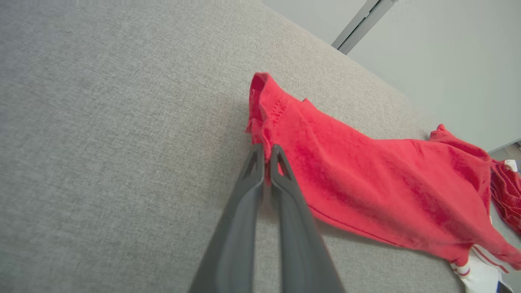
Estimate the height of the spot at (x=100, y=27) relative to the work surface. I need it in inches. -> 0.0
